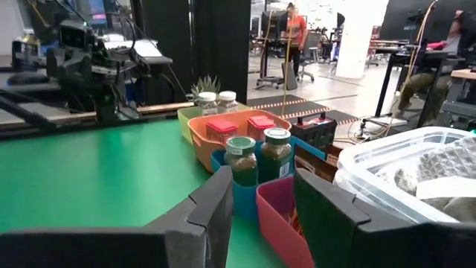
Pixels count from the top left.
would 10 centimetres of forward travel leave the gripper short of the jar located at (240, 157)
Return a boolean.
True
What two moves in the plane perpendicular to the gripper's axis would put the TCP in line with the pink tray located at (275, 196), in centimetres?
3.8 centimetres right, 15.0 centimetres down.
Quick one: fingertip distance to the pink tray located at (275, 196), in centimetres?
~25.2 centimetres.
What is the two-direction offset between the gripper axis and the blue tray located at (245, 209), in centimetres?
0.5 centimetres left, 16.8 centimetres down.
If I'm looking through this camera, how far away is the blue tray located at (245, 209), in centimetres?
~34.8 centimetres.
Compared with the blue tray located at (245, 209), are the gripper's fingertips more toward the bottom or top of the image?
Top.
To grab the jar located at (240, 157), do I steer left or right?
Left.
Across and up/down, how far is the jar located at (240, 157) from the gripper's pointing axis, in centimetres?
1.3 centimetres left, 9.9 centimetres down.
